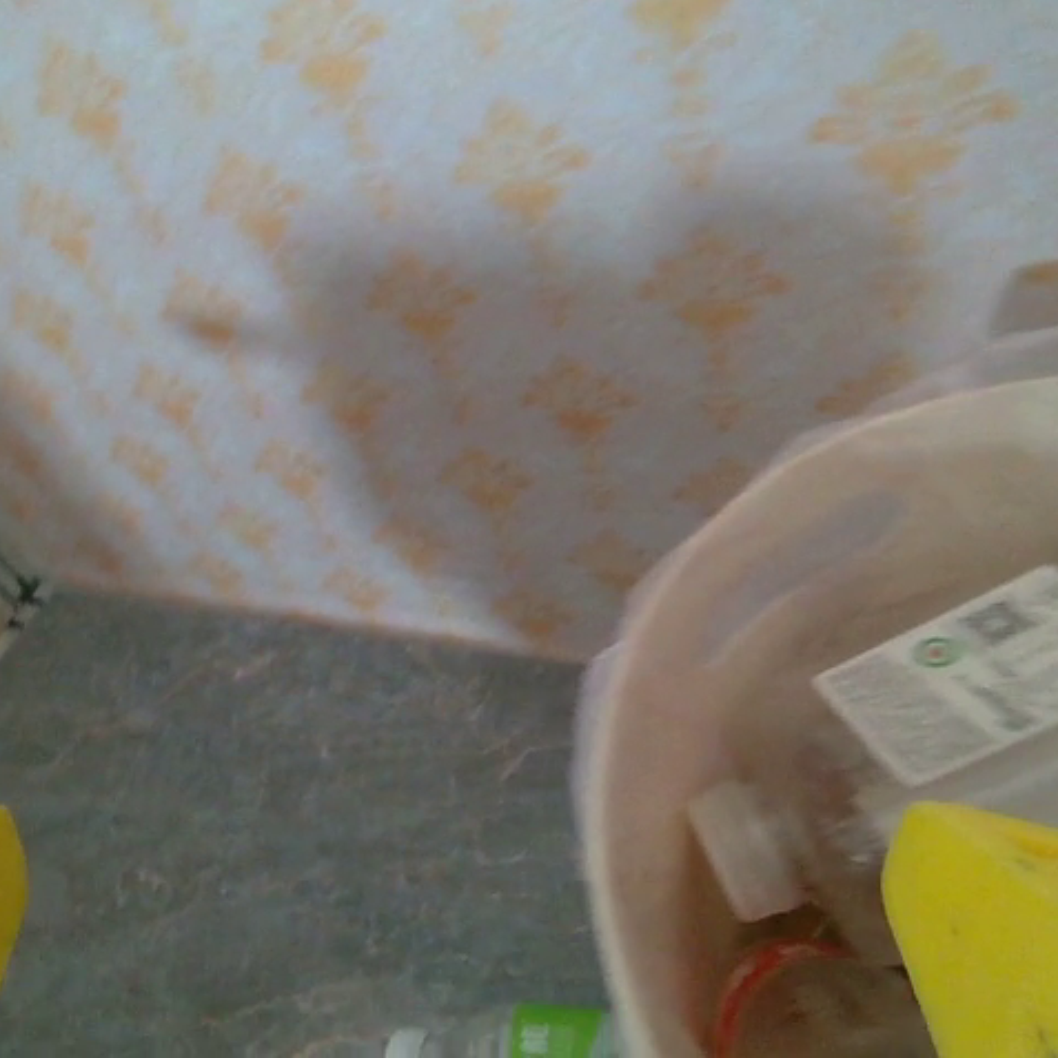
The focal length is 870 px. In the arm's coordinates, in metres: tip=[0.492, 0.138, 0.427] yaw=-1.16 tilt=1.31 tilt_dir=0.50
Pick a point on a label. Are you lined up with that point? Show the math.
Label: at (1034, 653)
Going straight down, the gripper lands: below the image
Offset right in the image ≈ 0.131 m
Offset up in the image ≈ 0.118 m
Image right, in the arm's axes = (cos(yaw), sin(yaw)) = (cos(-1.16), sin(-1.16)) = (0.399, -0.917)
Image up, in the arm's axes = (-sin(yaw), cos(yaw)) = (0.917, 0.399)
Move = offset right × image right + offset up × image up = 0.131 × (0.399, -0.917) + 0.118 × (0.917, 0.399) = (0.160, -0.073) m
Target = tip + move = (0.492, 0.138) + (0.160, -0.073) = (0.652, 0.065) m
Distance to move = √(0.160² + (-0.073)²) = 0.176 m
Lined up (within 0.02 m)? 0.176 ≥ 0.02, so no
